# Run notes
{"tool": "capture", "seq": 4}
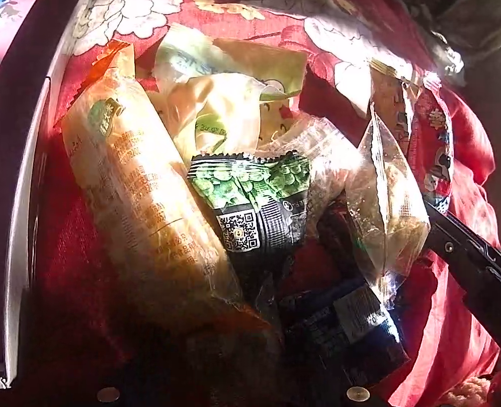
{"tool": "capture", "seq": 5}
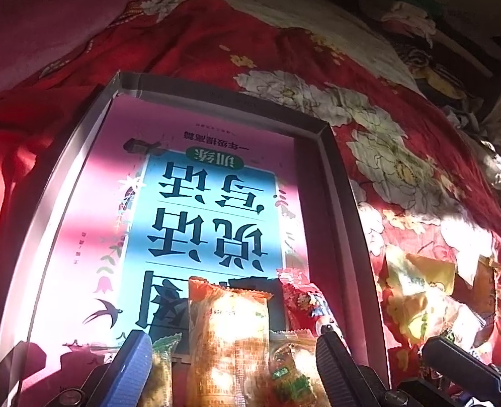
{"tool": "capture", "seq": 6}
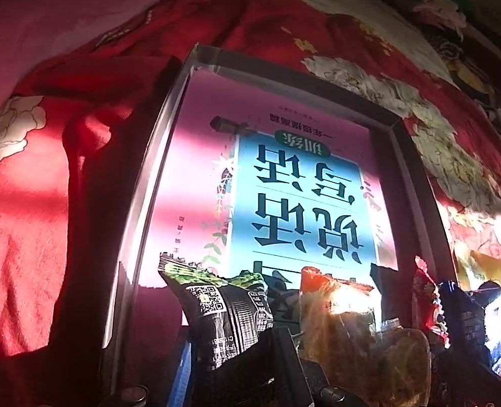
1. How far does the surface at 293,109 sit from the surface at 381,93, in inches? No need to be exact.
7 in
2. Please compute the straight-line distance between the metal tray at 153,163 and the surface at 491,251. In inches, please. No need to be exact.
14 in
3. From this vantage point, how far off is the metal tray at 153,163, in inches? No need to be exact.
7 in
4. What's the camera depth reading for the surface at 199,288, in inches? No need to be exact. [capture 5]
7 in
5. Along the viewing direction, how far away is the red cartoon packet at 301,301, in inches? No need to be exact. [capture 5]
7 in
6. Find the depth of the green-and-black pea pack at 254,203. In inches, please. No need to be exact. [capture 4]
4 in
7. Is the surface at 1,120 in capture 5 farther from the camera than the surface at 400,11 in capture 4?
no
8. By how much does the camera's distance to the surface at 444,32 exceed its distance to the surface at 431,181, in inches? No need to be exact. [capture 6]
35 in
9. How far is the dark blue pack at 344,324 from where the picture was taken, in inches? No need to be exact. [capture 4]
5 in
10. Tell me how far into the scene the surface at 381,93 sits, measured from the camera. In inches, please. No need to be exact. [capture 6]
15 in
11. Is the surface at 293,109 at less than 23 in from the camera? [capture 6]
yes
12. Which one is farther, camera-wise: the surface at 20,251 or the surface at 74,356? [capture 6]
the surface at 20,251
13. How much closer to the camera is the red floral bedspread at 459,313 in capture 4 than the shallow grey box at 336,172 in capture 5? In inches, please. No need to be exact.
4 in
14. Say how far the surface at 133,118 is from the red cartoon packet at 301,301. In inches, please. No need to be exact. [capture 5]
8 in
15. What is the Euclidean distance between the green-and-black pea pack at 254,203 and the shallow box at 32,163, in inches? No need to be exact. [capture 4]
3 in
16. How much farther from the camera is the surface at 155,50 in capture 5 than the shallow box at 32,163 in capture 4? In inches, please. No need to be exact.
11 in
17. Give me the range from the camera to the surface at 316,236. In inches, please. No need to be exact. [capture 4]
6 in
